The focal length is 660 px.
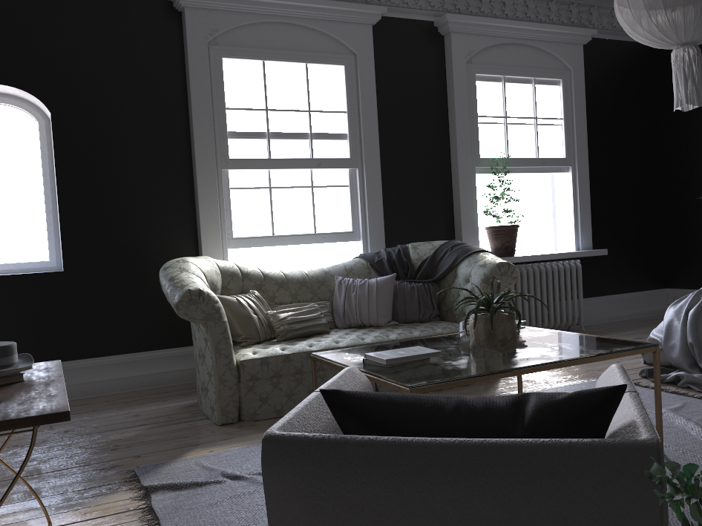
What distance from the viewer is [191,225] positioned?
594cm

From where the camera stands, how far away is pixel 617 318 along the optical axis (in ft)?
26.6

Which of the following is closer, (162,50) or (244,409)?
(244,409)

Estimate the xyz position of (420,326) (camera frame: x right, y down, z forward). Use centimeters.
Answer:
(56, 52, 534)

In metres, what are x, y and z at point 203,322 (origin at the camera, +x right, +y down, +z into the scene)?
(-0.97, 0.39, 4.33)

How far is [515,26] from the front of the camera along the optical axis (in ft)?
23.6

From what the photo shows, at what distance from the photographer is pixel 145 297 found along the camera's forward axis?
18.9 ft

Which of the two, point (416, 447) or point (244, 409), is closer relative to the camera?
point (416, 447)

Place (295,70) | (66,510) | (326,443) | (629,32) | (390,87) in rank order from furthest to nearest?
(390,87) > (295,70) > (629,32) > (66,510) > (326,443)

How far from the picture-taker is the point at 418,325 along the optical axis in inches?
216

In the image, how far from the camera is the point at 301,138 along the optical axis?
6.30m

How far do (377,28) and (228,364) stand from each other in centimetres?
401

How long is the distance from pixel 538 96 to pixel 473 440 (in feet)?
22.9

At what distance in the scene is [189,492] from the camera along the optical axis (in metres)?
3.18

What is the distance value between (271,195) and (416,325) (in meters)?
1.89

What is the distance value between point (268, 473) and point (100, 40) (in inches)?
209

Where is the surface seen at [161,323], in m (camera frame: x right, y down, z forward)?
(-1.68, 0.53, 5.83)

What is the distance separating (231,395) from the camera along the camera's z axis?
4.40 meters

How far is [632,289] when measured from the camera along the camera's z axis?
827cm

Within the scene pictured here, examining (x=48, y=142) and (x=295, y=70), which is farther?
(x=295, y=70)

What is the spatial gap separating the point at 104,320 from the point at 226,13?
2919mm

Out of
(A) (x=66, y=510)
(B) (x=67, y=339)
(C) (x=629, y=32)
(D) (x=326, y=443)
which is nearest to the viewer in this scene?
(D) (x=326, y=443)

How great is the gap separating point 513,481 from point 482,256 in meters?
4.55
